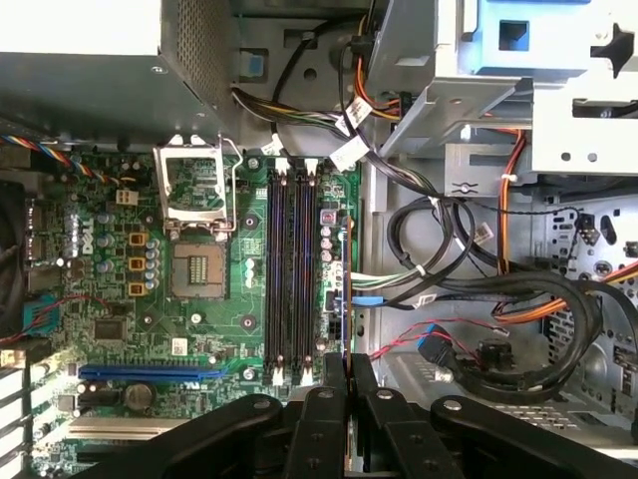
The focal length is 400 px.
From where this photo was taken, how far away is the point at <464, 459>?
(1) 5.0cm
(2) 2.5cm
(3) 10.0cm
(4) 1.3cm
3

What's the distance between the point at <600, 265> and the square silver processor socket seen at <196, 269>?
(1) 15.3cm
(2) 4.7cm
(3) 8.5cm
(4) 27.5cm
4

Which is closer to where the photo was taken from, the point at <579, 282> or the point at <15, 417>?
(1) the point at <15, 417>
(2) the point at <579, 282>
2

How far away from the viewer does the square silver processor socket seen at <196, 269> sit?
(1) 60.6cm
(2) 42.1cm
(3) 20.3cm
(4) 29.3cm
4

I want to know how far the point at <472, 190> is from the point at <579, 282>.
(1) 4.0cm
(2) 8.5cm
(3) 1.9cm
2

